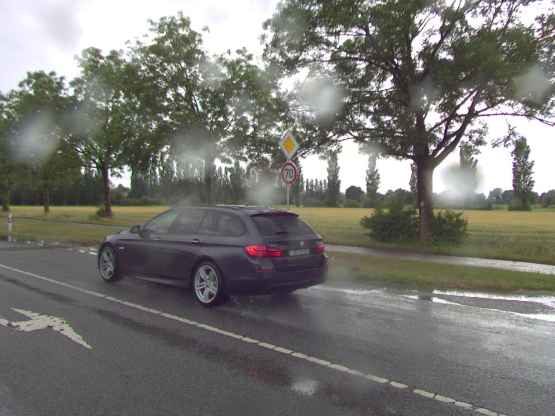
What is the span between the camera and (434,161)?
1667 centimetres

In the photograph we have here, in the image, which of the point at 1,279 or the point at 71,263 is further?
the point at 71,263

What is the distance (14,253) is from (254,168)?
47.2 ft

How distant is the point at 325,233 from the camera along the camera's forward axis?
5.26 m

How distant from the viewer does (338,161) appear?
2423cm

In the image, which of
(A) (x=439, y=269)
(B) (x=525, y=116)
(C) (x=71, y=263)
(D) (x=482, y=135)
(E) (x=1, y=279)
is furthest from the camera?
(D) (x=482, y=135)

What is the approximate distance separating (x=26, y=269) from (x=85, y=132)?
76.1ft

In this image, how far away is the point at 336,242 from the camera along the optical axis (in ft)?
16.9

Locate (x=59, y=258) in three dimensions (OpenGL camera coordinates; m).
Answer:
(-5.90, -1.33, -12.32)

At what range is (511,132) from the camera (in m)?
19.2

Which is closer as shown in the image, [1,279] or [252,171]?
[1,279]

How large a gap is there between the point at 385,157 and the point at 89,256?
1065cm

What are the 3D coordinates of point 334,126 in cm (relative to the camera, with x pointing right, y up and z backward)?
(227, 316, -1722)

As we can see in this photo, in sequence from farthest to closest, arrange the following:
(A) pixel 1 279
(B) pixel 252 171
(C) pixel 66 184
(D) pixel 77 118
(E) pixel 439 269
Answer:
(C) pixel 66 184, (D) pixel 77 118, (B) pixel 252 171, (E) pixel 439 269, (A) pixel 1 279

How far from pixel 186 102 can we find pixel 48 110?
11.4m

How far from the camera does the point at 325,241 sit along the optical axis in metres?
5.25

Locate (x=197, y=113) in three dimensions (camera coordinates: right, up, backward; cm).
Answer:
(-400, 467, -2231)

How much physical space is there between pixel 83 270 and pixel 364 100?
1099 centimetres

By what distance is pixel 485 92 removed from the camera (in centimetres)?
1450

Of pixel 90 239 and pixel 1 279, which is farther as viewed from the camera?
pixel 90 239

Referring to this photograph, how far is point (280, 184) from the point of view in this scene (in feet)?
37.5

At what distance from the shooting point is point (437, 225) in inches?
635

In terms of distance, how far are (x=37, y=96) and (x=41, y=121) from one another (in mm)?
1659
